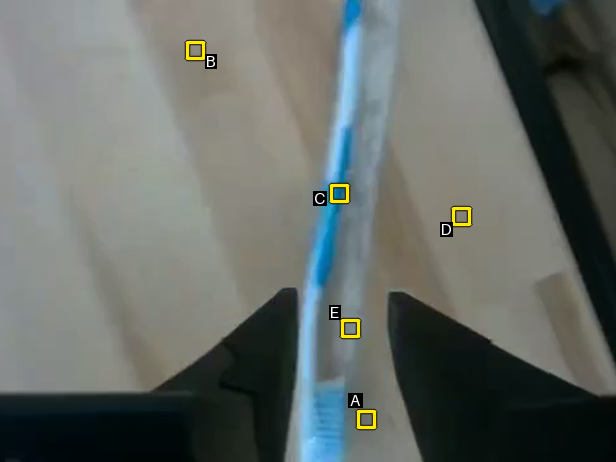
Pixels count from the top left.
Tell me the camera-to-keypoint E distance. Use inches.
8.2 inches
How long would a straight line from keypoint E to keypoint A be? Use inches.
1.9 inches
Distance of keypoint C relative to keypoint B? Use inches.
3.7 inches
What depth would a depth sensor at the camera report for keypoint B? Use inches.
7.4 inches
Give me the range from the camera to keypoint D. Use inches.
8.9 inches
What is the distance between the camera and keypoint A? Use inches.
8.3 inches
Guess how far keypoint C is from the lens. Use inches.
8.1 inches
